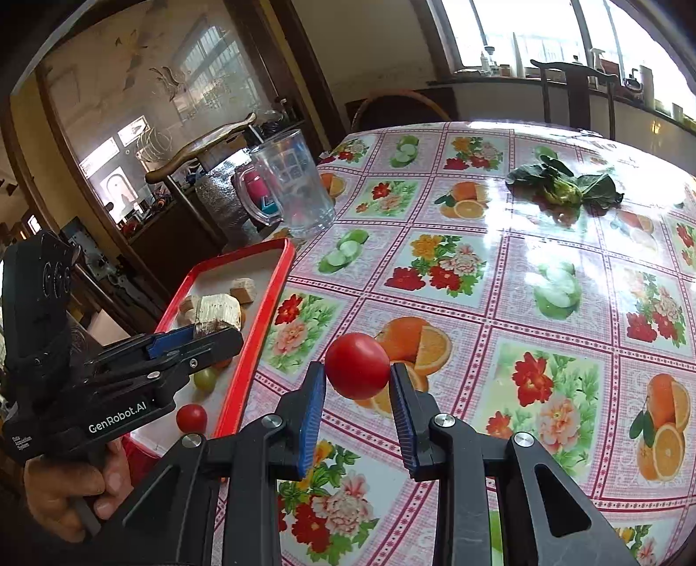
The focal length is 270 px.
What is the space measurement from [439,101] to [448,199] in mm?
1426

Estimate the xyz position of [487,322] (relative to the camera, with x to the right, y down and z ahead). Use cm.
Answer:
(11.5, 3.2, 20.1)

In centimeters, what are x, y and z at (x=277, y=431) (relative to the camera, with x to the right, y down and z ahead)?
(-2.2, 4.5, 7.1)

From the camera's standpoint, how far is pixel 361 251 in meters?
0.325

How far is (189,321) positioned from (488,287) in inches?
14.30

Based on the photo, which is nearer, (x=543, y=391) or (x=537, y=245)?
(x=543, y=391)

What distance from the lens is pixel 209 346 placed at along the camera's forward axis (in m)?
0.141

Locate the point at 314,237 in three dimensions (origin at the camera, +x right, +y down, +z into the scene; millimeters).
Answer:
(-50, -66, 391)

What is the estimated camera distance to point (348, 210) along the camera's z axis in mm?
414

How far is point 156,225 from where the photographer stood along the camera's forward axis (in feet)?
3.153

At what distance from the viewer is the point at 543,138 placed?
32.4 cm

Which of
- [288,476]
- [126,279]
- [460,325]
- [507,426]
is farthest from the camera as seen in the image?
[126,279]

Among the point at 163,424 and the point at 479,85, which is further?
the point at 479,85

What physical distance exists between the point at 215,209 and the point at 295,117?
1034mm

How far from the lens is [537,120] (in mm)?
963

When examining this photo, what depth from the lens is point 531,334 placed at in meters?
0.178

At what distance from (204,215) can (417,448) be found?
32.80 inches

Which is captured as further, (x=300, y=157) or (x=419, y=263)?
(x=300, y=157)

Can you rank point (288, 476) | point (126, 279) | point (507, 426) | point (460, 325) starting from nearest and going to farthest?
point (288, 476), point (507, 426), point (460, 325), point (126, 279)

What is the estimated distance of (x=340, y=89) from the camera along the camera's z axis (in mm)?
1585

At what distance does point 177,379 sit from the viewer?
113mm

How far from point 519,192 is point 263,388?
1.270 feet

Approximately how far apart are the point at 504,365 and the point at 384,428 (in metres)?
0.099
